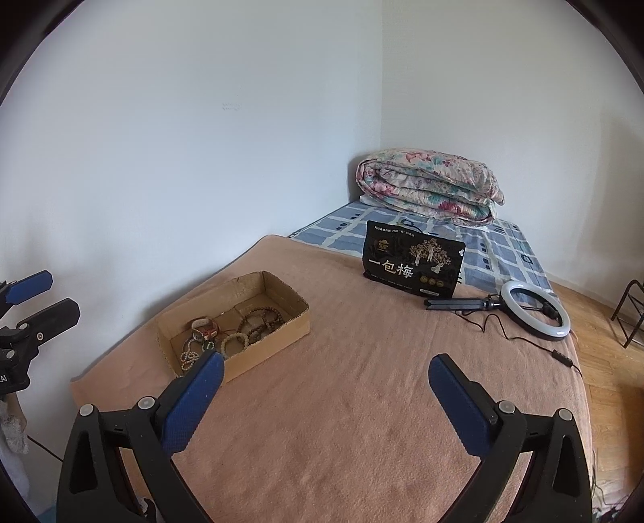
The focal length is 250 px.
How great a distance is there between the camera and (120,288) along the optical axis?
0.397 meters

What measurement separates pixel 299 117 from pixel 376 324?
73.5 cm

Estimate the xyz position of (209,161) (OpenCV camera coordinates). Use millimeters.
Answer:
(-282, -288, 512)

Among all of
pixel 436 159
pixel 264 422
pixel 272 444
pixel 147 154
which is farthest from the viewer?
pixel 436 159

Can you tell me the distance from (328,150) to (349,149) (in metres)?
0.224

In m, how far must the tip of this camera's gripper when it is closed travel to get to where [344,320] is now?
0.369

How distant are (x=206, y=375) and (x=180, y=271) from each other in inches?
21.43

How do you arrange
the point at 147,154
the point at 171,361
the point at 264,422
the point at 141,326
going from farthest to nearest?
the point at 141,326, the point at 147,154, the point at 171,361, the point at 264,422

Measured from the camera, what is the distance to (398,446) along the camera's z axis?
0.890 ft

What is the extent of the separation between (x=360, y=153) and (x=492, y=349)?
3.966 ft

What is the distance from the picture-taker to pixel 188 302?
0.433 m

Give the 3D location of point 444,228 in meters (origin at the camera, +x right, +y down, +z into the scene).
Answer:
(0.551, -0.231, 1.015)

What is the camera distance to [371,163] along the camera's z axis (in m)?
1.104

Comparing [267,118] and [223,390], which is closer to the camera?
[223,390]

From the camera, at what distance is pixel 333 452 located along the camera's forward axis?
0.269 meters

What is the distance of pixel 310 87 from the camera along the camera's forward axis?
723 millimetres

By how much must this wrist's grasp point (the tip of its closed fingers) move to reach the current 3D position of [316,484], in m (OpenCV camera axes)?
(-0.011, 0.220, 0.099)

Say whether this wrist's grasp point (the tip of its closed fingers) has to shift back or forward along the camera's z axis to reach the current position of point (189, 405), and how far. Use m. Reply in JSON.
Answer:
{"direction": "back", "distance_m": 0.055}

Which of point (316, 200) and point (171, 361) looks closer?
point (171, 361)

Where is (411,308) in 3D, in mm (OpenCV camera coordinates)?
(195, 66, 527)

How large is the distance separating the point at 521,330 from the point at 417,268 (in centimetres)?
31.4

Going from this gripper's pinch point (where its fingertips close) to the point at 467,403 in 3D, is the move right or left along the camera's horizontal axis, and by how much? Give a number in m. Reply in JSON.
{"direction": "right", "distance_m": 0.052}

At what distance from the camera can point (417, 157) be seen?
1017 mm

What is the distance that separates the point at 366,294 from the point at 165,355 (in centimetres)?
44.0

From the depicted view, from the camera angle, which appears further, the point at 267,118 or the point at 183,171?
the point at 267,118

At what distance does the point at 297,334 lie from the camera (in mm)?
436

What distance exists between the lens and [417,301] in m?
0.548
